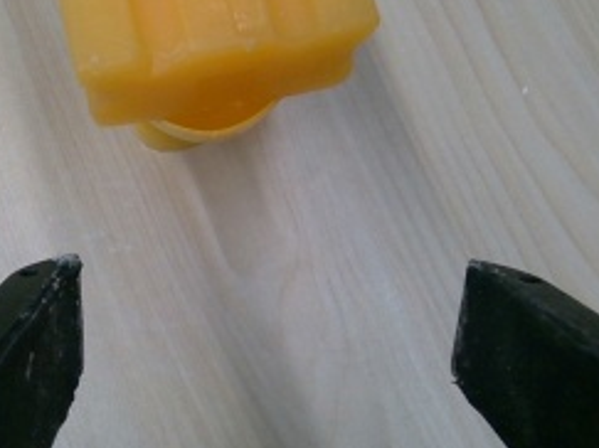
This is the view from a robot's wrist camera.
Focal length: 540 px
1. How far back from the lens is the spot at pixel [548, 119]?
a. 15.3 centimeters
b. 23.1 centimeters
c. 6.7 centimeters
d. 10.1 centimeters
b. 23.1 centimeters
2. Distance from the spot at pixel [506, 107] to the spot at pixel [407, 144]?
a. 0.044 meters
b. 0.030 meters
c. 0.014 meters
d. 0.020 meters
a. 0.044 meters
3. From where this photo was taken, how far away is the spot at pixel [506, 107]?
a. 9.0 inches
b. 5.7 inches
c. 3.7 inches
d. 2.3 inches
a. 9.0 inches
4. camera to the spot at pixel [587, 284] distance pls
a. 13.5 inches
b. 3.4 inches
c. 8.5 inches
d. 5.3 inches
c. 8.5 inches
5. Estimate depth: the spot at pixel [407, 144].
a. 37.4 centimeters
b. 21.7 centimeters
b. 21.7 centimeters
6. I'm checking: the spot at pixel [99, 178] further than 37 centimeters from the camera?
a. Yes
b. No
b. No
